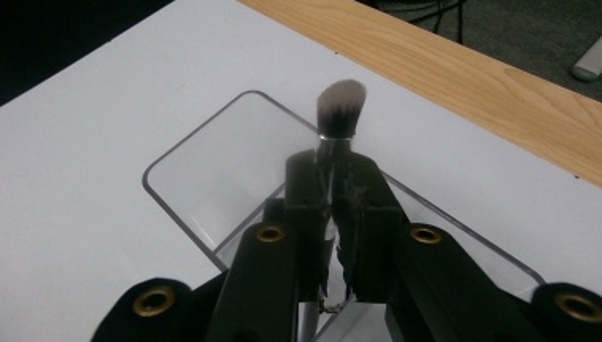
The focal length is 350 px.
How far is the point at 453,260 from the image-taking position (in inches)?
2.57

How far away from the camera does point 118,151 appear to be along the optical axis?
26.7 cm

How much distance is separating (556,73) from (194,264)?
4.262ft

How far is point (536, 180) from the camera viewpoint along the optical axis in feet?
0.735

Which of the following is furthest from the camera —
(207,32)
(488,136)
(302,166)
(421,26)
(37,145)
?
(421,26)

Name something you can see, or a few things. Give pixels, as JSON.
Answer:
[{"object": "makeup brush", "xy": [340, 110]}, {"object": "clear plastic organizer", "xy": [186, 145]}]

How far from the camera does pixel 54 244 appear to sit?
0.230 meters

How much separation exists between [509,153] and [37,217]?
33.3cm

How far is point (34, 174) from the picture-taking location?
0.263 meters

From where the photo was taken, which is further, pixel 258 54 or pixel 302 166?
pixel 258 54

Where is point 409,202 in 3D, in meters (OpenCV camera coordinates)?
(0.069, 0.020, 0.224)

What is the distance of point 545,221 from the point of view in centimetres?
20.9

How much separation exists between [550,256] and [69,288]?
28.8cm

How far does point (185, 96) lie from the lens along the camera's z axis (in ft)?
0.963

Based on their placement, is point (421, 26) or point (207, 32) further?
point (421, 26)

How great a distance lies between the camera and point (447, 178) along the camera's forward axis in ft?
0.755

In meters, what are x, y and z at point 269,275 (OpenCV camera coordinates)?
(-0.006, 0.018, 0.061)

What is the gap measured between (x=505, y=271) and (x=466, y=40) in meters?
1.236
